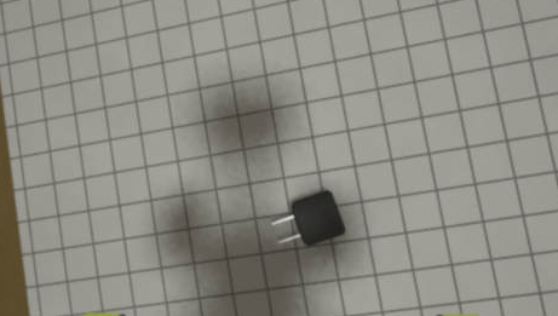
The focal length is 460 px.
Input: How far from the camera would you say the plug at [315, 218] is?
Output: 29.6 centimetres
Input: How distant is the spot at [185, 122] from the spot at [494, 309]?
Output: 24.0 centimetres
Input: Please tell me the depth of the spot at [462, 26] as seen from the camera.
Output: 31.7 centimetres
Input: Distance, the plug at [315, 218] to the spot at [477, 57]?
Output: 15.2 centimetres
